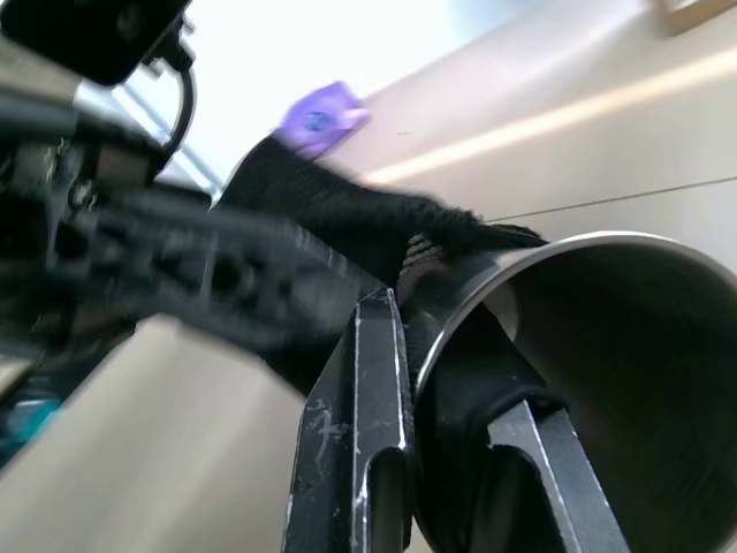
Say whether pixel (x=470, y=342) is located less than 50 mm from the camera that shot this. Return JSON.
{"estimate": false}
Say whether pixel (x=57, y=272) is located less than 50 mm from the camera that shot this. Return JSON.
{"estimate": false}
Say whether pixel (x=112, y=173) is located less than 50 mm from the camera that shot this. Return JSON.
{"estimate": false}
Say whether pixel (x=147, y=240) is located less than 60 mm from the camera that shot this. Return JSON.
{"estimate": false}
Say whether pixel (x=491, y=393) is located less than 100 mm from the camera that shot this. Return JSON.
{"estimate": true}
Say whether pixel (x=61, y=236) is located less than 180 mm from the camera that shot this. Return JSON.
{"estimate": true}
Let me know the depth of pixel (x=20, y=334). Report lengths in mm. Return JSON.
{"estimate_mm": 103}
